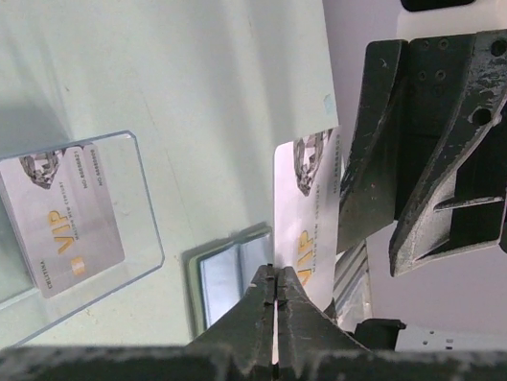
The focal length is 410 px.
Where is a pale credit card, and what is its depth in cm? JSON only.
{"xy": [51, 182], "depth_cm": 25.1}
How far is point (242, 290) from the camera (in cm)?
47.1
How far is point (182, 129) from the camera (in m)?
0.393
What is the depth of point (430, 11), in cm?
21.3
